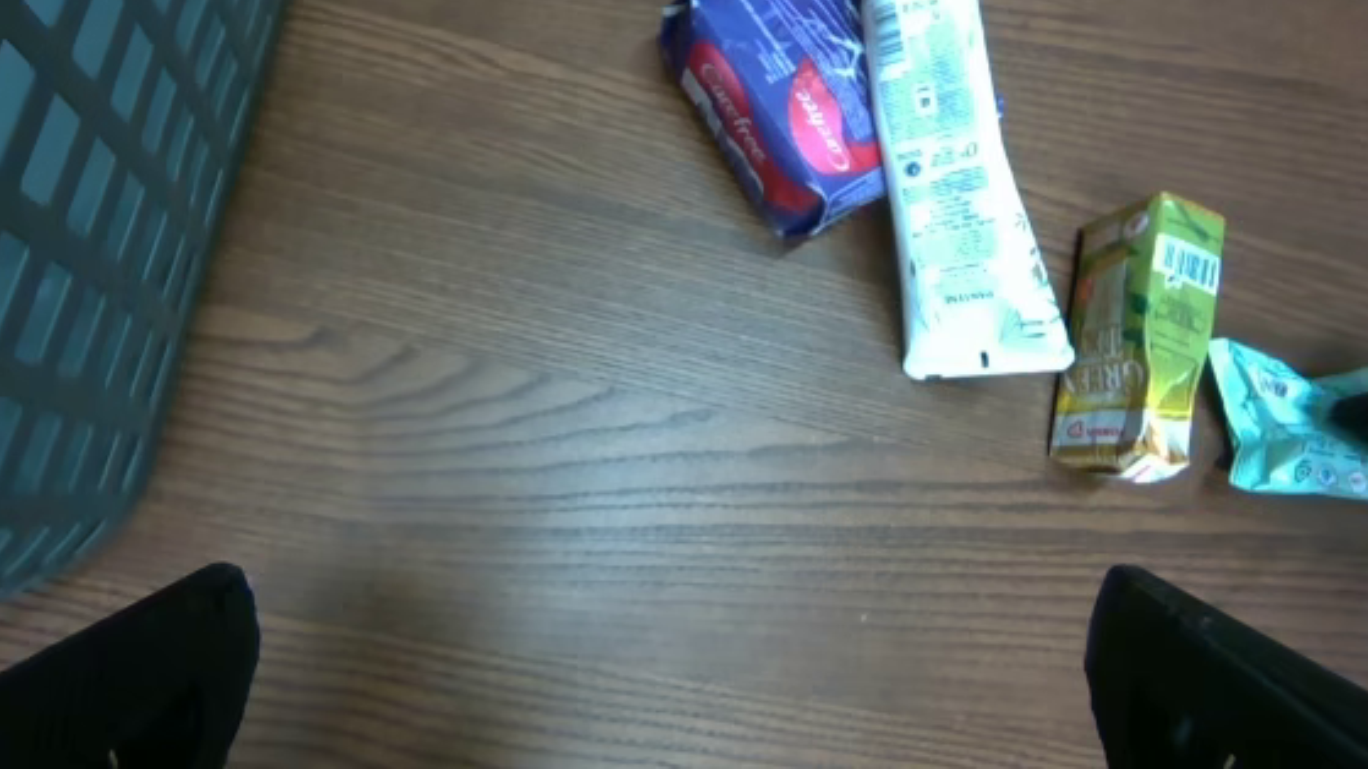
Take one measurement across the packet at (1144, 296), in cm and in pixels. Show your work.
True size ≈ 13.8 cm
Endpoints: (1117, 476), (1160, 195)
Size in pixels = √((1160 − 1117)² + (476 − 195)²) = 284 px
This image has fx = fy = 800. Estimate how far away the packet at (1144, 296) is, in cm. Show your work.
Depth = focal length × true size / size in pixels = 800 × 13.8 / 284 = 38.9 cm
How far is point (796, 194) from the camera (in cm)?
36.5
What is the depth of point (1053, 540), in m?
0.394
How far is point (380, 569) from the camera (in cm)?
33.7
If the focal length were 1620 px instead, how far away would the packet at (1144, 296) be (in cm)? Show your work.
Depth = focal length × true size / size in pixels = 1620 × 13.8 / 284 = 78.7 cm
